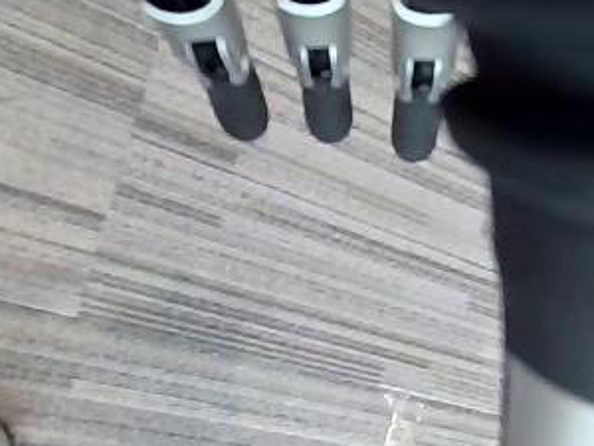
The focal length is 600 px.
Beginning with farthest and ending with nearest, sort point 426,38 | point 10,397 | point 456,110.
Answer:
point 10,397, point 426,38, point 456,110

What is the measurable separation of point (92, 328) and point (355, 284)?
23.8cm

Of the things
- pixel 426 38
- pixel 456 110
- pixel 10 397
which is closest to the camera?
pixel 456 110

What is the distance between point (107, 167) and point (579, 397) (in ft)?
1.67

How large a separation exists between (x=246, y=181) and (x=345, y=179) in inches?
4.02

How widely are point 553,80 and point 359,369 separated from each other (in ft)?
1.78

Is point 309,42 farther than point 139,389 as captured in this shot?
No

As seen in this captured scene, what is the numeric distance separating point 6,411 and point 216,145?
0.27 meters

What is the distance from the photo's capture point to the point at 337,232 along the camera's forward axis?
60.2 centimetres

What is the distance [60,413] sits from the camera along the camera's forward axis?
1.601ft

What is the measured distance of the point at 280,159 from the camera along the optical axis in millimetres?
598

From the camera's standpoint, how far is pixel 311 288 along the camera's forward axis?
58.0cm

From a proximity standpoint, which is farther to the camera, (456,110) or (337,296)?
(337,296)

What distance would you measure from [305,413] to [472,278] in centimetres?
24.1

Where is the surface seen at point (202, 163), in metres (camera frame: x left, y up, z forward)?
(0.081, 0.051, 0.570)

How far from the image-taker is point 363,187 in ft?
2.05

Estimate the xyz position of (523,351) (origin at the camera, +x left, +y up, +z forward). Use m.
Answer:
(-0.030, -0.017, 0.076)

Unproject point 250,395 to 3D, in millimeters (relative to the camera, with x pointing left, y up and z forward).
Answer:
(41, -155, 538)

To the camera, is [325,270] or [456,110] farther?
[325,270]

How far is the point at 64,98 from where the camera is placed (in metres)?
0.54

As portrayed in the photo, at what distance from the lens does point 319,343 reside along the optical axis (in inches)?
22.47

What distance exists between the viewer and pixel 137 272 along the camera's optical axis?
53.0 cm

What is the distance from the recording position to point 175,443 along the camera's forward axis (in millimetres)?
509
